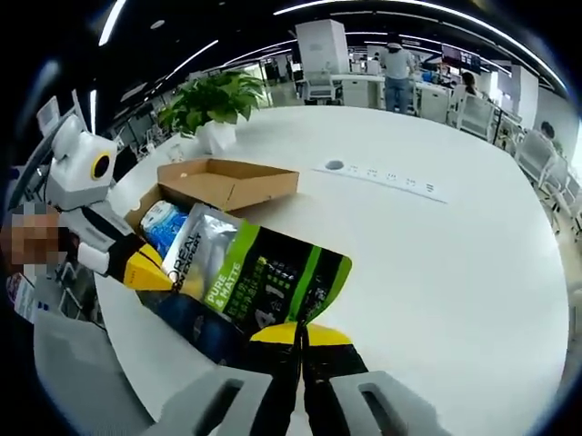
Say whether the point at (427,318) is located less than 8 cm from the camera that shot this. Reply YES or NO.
NO

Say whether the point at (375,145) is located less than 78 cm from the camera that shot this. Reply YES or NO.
YES

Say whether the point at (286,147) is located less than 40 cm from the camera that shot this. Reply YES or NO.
NO

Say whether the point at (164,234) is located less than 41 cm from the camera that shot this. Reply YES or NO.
YES

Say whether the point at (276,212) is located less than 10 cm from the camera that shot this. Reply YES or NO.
NO

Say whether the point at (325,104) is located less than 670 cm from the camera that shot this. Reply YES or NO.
YES

